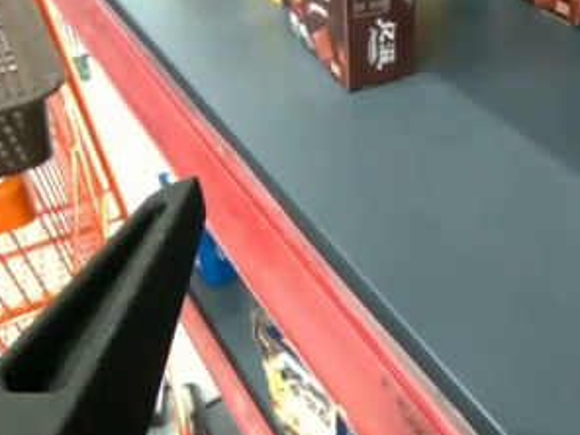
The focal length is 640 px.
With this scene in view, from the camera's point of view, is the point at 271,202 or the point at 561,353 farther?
the point at 271,202

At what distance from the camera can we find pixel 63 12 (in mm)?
553

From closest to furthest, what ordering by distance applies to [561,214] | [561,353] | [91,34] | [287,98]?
1. [561,353]
2. [561,214]
3. [287,98]
4. [91,34]

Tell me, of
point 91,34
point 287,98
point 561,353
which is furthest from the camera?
point 91,34

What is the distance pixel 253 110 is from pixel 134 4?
0.165m

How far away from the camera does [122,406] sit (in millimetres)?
92

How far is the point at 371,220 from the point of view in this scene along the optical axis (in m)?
0.295

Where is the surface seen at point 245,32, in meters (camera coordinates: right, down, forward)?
(-0.027, -0.120, 0.429)

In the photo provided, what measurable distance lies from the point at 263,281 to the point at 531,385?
0.149m

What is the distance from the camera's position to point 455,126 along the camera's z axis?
33.7cm

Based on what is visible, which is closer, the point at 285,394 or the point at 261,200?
the point at 261,200

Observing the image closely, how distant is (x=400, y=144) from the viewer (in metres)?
0.332

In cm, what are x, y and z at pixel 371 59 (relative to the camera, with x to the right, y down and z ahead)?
(4.6, -8.9, 36.0)

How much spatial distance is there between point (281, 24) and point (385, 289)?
23.4cm

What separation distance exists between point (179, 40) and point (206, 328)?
384mm

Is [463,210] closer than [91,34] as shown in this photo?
Yes

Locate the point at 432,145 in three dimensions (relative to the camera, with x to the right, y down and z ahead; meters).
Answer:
(0.074, -0.037, 0.327)

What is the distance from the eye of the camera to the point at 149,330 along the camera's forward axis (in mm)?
101

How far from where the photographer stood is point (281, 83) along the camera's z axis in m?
0.383

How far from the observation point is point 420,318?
253mm

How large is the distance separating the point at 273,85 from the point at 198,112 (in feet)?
0.148

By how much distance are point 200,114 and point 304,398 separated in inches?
10.90

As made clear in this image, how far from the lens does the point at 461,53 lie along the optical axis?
389 mm
